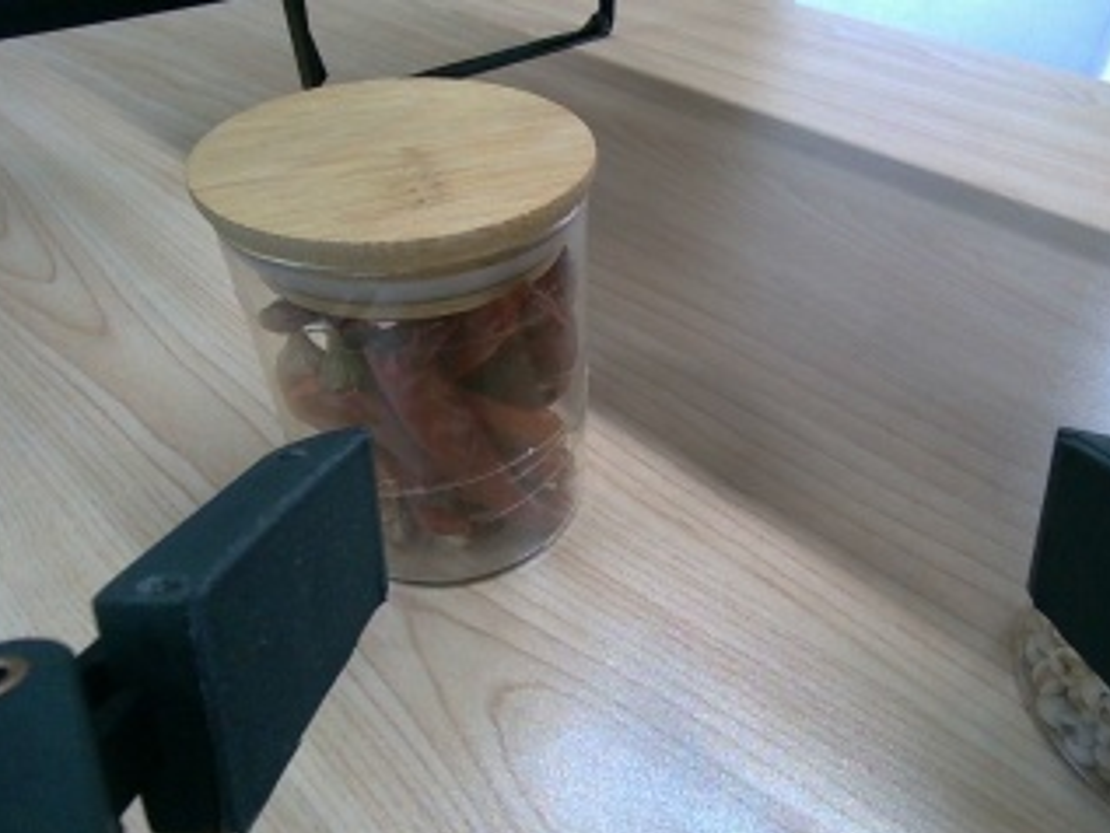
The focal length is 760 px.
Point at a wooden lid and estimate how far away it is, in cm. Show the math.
Position in the image: (397, 176)
Edges: (187, 178), (590, 178)
Size in pixels = 590 - 187 = 403 px
Real size ≈ 6.3 cm
Distance = focal length × real size / size in pixels = 760 × 6.3 / 403 = 11.9 cm
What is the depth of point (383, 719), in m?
0.142
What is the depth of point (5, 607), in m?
0.156
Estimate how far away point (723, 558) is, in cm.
17.5
